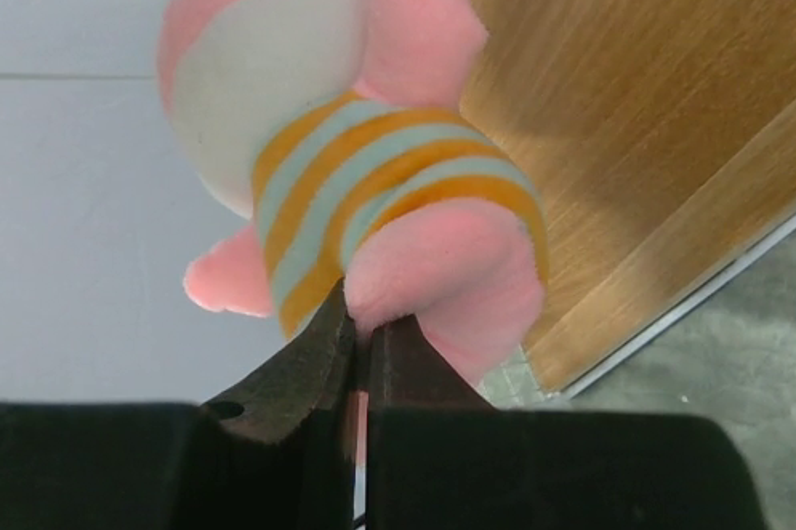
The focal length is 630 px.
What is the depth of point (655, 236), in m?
0.202
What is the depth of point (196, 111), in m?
0.176
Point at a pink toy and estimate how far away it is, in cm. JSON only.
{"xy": [319, 21], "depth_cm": 16.1}
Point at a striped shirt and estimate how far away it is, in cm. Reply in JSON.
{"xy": [357, 162], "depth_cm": 14.4}
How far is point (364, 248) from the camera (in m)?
0.124
